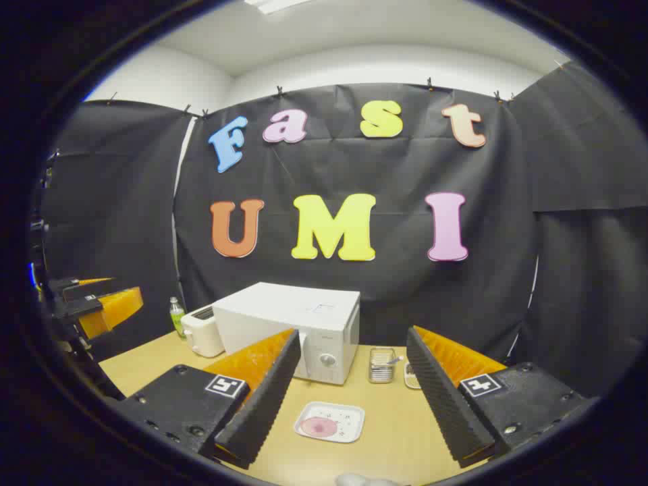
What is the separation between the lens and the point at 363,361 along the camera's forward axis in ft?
2.039

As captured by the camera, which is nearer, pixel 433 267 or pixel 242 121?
pixel 433 267

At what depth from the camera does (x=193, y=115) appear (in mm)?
824

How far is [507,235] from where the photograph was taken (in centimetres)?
64.4

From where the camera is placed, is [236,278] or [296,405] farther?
[236,278]

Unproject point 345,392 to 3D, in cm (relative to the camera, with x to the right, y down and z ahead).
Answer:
(4.7, 47.7, 46.8)

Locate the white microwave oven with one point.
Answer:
(289, 324)

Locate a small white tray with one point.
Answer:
[329, 422]

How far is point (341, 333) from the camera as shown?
46.8 cm

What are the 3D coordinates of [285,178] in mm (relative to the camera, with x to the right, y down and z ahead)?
(-179, -334, 941)

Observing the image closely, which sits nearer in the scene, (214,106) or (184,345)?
(184,345)

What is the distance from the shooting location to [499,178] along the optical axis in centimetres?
64.1

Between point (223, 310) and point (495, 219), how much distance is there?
3.467ft

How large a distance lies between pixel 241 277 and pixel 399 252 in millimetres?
737

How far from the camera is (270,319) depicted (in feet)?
1.716

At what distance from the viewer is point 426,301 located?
771mm

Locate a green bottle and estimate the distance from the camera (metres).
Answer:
(177,316), 0.648 metres

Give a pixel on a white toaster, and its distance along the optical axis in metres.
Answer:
(203, 331), 0.583 metres

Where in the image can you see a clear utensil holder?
[382,365]

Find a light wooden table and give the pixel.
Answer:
(384, 431)

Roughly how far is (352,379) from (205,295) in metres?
0.919

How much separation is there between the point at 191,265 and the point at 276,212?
0.607 meters

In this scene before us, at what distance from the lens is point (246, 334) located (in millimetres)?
560
